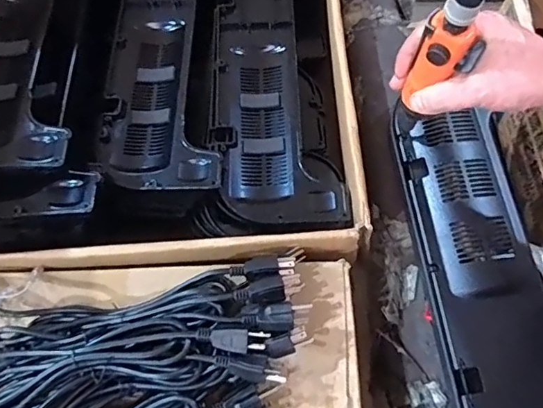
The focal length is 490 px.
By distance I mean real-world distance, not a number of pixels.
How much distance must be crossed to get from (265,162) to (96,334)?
0.293 metres

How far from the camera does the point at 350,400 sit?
0.510 m

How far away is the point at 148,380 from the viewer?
1.644 feet

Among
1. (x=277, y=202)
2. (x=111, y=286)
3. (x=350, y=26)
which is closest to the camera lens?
(x=111, y=286)

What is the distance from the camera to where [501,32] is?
0.403 metres

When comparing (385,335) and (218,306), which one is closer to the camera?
(218,306)

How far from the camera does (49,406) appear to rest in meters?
0.497

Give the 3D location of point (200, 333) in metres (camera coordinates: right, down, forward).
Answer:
(-0.068, 0.123, 0.481)

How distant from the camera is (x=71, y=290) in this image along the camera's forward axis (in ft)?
1.882

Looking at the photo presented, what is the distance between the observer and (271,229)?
2.048 ft

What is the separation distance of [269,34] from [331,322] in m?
0.423

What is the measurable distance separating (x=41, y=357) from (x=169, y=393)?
0.129m

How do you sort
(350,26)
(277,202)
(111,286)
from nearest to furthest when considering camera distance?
(111,286) < (277,202) < (350,26)

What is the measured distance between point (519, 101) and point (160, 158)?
42.9 centimetres

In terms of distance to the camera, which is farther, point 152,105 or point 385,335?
point 152,105

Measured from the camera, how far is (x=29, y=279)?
576 mm

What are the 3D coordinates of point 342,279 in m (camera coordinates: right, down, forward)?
(0.079, 0.082, 0.547)

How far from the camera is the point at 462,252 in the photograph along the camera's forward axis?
1.765 ft

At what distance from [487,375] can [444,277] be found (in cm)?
10.4

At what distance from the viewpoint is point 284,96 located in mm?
686

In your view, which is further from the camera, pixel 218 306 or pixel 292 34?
pixel 292 34

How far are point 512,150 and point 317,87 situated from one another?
0.326 metres

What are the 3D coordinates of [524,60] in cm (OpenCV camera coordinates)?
(20.9, -11.9, 39.6)
